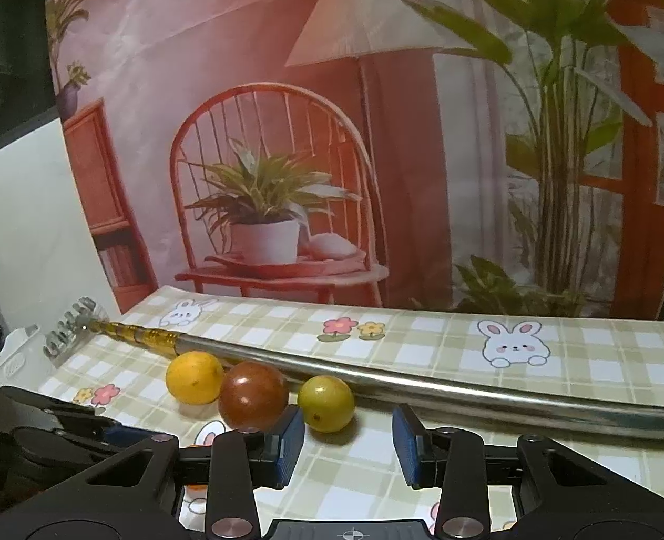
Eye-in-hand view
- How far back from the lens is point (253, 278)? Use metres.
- 0.778 metres
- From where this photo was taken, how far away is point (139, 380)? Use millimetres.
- 425 millimetres
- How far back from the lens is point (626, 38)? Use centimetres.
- 37.4 centimetres
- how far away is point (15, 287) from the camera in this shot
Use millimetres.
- 1186 millimetres
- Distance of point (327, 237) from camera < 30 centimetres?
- No
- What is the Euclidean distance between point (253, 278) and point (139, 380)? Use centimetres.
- 37.9 centimetres
